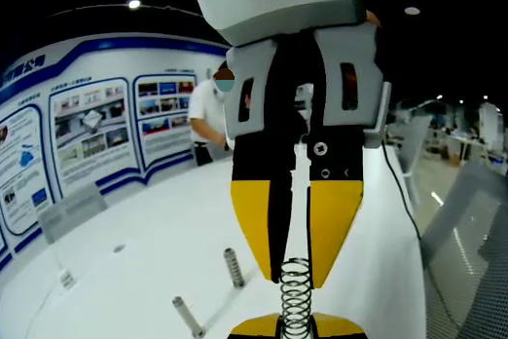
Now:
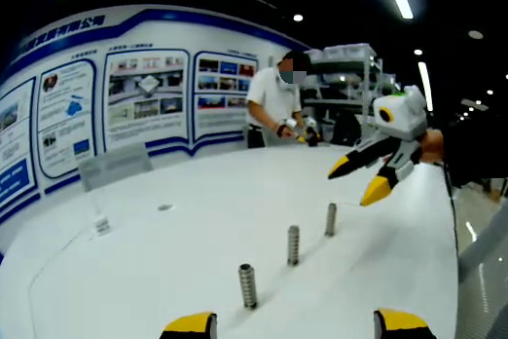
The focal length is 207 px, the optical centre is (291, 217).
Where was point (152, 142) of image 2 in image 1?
[104, 179]
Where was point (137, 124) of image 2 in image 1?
[88, 162]
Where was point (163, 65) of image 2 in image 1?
[103, 97]
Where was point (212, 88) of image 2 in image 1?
[154, 111]
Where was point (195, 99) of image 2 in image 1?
[139, 126]
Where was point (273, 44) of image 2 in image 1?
[209, 55]
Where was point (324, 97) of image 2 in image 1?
hidden
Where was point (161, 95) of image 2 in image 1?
[105, 129]
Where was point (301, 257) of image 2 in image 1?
[246, 277]
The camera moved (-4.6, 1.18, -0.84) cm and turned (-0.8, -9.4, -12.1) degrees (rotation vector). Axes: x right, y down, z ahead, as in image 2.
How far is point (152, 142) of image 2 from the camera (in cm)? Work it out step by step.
Same point in image 1: (104, 179)
Lens distortion: too large to triangulate
Estimated depth: about 162.3 cm
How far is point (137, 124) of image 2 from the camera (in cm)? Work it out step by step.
Same point in image 1: (88, 162)
Lens distortion: too large to triangulate
Estimated depth: about 142.0 cm
